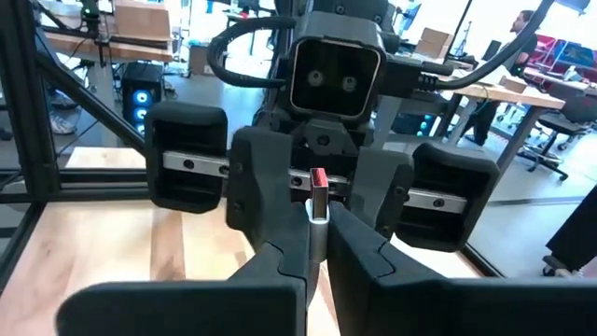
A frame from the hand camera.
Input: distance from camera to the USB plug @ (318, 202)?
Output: Roughly 0.098 metres.
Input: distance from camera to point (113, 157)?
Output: Roughly 0.624 metres.
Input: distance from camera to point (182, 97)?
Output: Roughly 3.200 metres.
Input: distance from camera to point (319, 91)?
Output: Roughly 0.171 metres.
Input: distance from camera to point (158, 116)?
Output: Roughly 0.156 metres.
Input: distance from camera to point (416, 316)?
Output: Roughly 0.041 metres.
